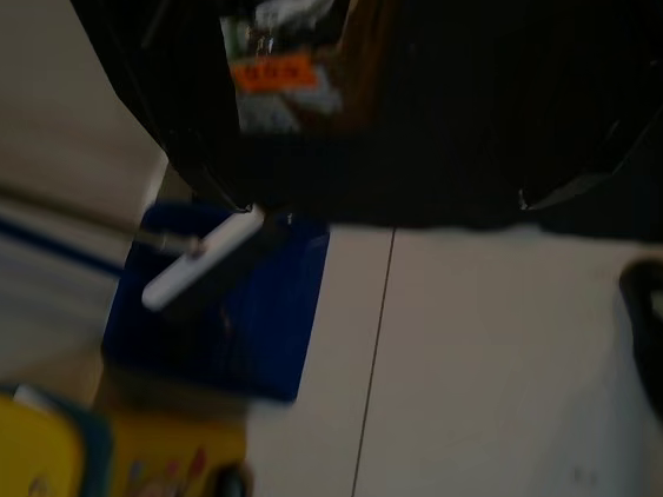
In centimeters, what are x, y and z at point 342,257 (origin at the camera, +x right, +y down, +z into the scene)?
(1.6, 1.3, 71.5)

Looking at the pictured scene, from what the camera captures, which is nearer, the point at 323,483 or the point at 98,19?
the point at 98,19

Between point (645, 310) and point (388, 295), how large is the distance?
0.321m

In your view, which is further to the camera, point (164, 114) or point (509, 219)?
point (509, 219)

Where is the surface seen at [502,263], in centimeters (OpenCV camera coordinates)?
(23.1, 2.0, 63.8)

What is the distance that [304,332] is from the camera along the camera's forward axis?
702mm

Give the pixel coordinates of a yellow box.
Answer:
[26,469]

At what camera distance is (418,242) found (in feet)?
2.257

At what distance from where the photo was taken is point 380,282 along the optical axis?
68.5 cm

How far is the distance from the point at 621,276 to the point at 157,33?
0.651 metres

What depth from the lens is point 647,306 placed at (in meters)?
0.558

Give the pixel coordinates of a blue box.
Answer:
[226,322]

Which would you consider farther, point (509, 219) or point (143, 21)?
point (509, 219)

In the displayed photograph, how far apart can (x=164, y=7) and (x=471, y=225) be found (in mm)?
633

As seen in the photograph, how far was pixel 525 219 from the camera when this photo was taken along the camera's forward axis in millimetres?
639

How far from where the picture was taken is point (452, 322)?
0.636 meters

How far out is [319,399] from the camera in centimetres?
66.7

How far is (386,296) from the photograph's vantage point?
0.678 meters

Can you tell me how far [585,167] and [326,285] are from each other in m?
0.626
